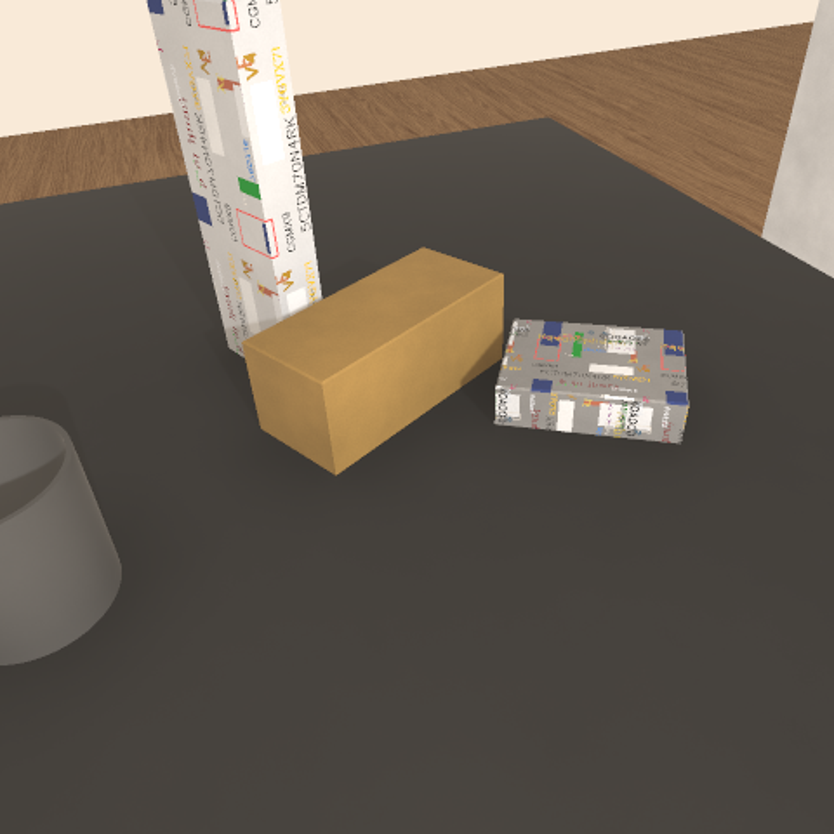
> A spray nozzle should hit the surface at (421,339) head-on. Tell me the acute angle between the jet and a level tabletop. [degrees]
0
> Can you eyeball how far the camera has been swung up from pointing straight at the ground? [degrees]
53
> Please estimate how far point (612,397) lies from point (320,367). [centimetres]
11
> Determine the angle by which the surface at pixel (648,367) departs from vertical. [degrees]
90
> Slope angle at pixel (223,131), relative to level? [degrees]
90
